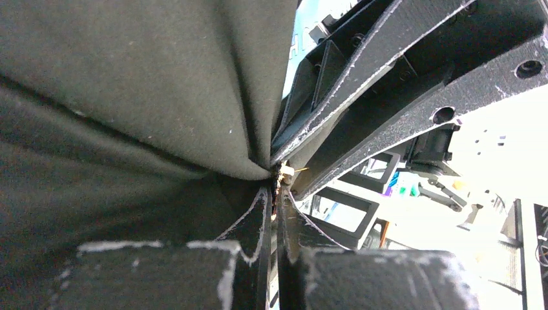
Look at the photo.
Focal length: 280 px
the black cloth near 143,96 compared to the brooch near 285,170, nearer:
The black cloth
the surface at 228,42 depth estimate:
118 millimeters
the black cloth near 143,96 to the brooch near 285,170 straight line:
75 millimeters
